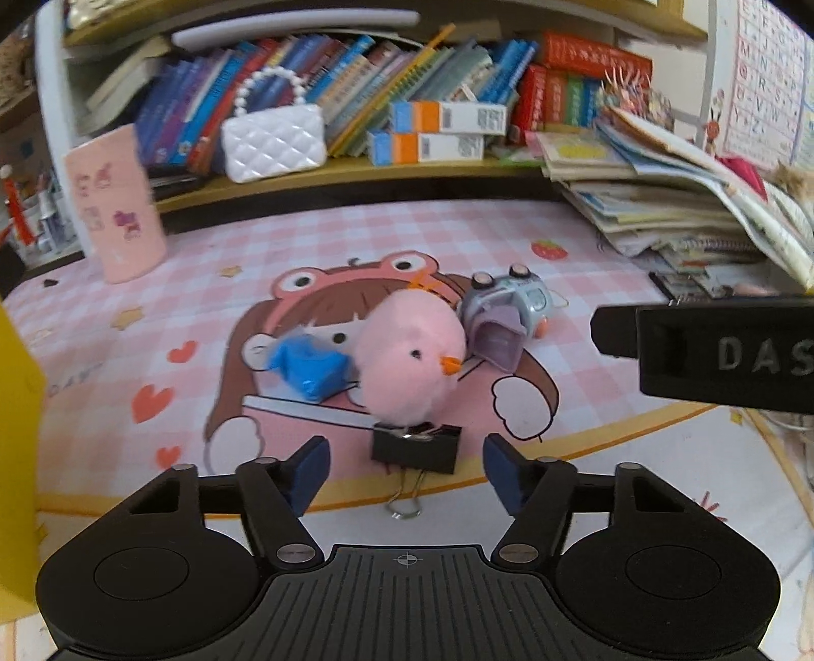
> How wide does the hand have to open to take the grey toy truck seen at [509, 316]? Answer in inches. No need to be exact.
Approximately 2 in.
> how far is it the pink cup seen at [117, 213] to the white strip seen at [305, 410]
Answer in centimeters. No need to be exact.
Estimated: 30 cm.
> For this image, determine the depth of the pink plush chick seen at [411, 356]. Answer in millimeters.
The pink plush chick seen at [411, 356] sits about 171 mm away.
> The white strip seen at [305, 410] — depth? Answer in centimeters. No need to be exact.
The white strip seen at [305, 410] sits about 21 cm away.
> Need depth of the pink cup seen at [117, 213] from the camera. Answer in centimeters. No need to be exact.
I'd estimate 28 cm.
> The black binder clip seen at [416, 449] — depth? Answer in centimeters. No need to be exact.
The depth is 17 cm.
